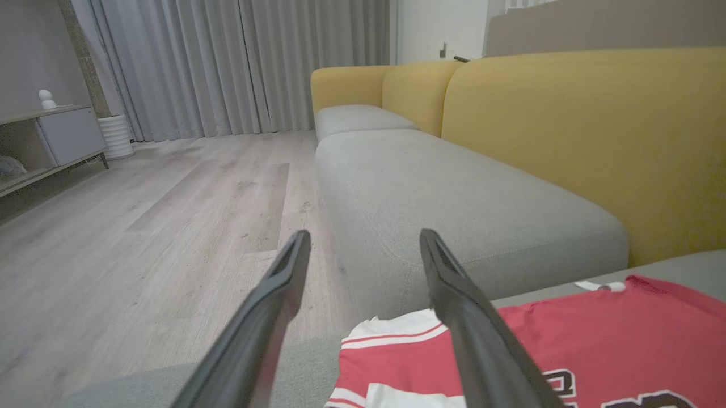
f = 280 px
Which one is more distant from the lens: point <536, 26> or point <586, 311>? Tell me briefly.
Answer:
Point <536, 26> lies farther out.
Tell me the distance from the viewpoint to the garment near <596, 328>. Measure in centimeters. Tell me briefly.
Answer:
28.6 cm, roughly.
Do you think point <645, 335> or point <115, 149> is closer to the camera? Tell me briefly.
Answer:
The nearer one is point <645, 335>.
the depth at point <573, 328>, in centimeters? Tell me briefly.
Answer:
Roughly 28.9 cm.
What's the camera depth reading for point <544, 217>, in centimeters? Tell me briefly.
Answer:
It's about 55.4 cm away.
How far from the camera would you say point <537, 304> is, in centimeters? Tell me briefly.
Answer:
I'd say 32.2 cm.
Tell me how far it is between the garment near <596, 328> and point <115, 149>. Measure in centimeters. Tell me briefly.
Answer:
Around 322.2 cm, point to point.
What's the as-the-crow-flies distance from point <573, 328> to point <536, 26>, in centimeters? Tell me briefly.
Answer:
My estimate is 138.0 cm.
